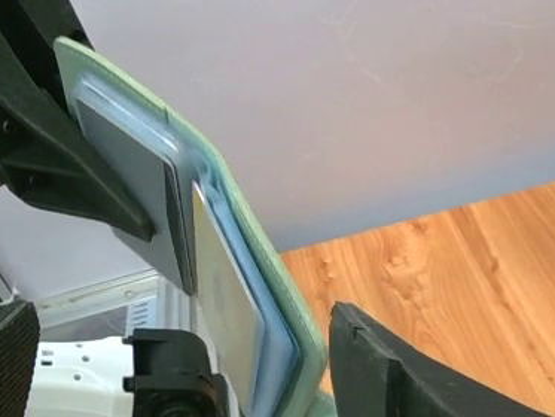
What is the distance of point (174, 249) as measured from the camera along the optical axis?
9.79 inches

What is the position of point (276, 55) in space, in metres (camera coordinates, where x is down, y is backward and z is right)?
(-0.162, -0.691, -0.004)

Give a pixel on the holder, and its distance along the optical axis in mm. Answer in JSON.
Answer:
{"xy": [240, 216], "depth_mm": 192}

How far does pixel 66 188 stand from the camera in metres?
0.275

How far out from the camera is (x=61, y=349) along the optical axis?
1.586 feet

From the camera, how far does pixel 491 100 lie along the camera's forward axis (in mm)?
749

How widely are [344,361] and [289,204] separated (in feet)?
2.176

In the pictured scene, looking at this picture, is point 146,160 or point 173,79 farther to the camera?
point 173,79

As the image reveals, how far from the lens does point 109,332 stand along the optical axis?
0.752 metres

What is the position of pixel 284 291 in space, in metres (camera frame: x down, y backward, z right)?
(0.023, -0.177, 0.002)

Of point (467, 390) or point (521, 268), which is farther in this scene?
point (521, 268)

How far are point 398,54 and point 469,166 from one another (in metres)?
0.173

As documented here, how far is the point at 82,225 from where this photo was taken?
777mm

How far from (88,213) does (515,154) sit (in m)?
0.633

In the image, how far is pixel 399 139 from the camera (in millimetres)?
762

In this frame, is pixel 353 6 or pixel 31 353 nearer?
pixel 31 353

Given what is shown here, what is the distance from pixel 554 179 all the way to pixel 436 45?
0.790 feet

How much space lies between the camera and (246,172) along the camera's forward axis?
2.501 ft
